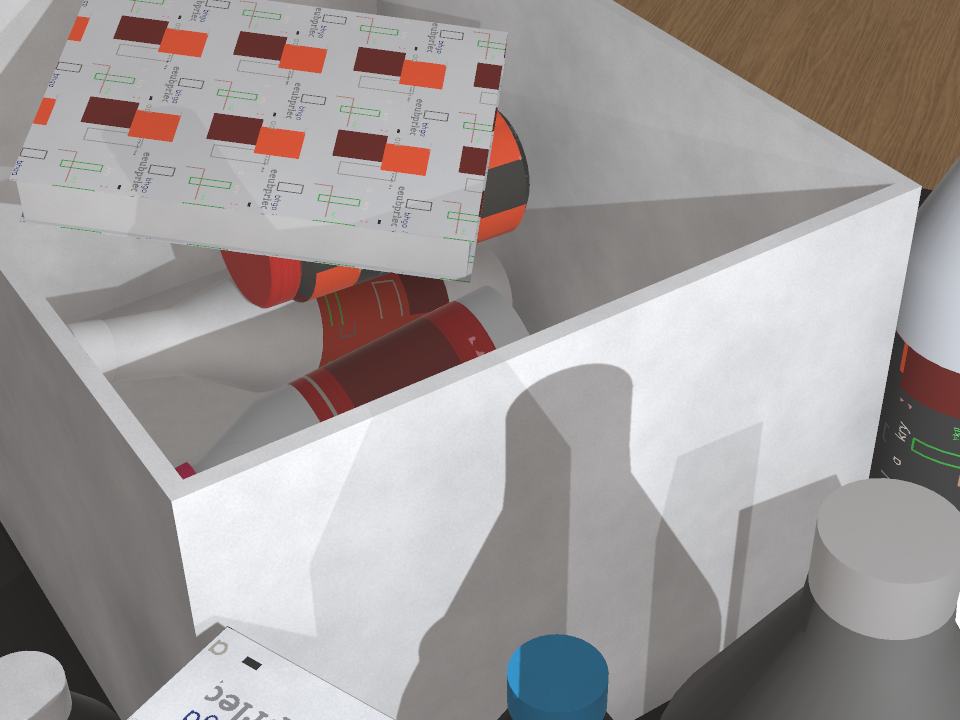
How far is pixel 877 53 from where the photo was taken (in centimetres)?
311.5

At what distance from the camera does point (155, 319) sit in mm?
736

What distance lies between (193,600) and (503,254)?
1.374 ft

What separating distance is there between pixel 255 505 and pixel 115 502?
71 mm

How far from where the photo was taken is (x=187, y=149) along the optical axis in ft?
2.226

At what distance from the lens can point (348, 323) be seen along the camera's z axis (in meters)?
0.773

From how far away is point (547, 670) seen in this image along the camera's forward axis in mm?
473

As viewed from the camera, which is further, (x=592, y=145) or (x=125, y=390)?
(x=125, y=390)

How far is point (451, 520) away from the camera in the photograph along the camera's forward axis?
537 mm

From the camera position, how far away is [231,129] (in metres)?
0.688

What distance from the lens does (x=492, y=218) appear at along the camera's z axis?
0.760m

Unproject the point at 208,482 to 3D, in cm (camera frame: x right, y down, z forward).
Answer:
(-7.9, 3.6, 46.8)

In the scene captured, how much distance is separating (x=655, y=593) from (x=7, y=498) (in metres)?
0.301

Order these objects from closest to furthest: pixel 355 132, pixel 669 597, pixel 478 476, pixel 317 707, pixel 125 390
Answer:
pixel 317 707, pixel 478 476, pixel 669 597, pixel 355 132, pixel 125 390

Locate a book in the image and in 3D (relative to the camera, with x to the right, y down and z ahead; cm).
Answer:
(269, 132), at (-9.0, -9.8, 68.8)

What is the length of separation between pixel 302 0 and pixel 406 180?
234mm

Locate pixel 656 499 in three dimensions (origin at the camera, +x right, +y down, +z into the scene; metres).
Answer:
(0.066, 0.052, 0.598)

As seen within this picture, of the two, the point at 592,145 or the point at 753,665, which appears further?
the point at 592,145
